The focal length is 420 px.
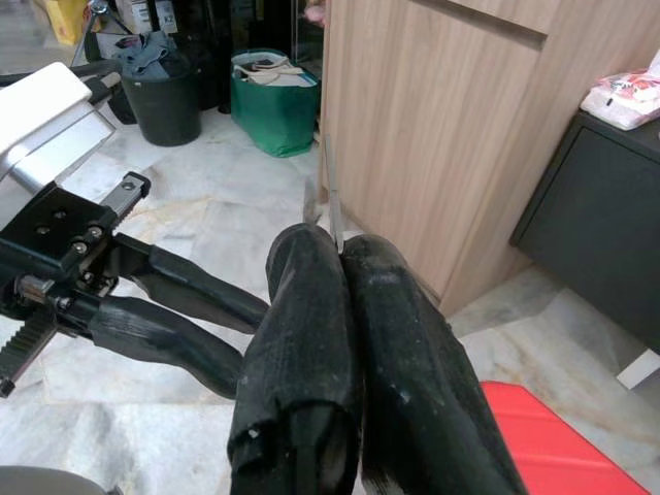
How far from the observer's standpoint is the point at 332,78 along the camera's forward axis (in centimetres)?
107.8

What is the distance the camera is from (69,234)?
0.153 metres

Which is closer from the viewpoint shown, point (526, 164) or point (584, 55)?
point (584, 55)

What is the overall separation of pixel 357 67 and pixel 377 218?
0.391 meters

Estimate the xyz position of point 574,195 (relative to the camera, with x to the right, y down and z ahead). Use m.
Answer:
(0.489, -0.095, 0.827)

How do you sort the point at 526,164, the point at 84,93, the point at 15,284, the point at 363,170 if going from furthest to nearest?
the point at 363,170 → the point at 526,164 → the point at 15,284 → the point at 84,93

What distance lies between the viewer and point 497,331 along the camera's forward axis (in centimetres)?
108.8

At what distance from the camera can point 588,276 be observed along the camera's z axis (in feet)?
2.854

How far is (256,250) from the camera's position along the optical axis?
125.2 centimetres

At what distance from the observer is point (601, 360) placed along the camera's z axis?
3.434ft

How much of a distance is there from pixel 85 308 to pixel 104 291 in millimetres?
17

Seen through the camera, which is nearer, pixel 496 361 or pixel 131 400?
pixel 131 400

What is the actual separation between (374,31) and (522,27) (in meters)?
0.350

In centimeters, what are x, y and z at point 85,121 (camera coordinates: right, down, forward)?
(-7.3, -3.7, 12.4)

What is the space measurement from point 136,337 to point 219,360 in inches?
1.23

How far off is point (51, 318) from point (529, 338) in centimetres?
113.5

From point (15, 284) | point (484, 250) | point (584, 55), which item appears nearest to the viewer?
point (15, 284)

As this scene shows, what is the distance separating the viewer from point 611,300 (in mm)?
849

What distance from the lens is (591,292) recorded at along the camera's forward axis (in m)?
0.875

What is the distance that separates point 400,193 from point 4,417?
993 millimetres

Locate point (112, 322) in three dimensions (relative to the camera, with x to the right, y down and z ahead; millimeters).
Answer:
(-80, 29, 153)

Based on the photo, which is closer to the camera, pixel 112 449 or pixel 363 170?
pixel 112 449

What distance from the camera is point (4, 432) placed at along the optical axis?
2.780 ft
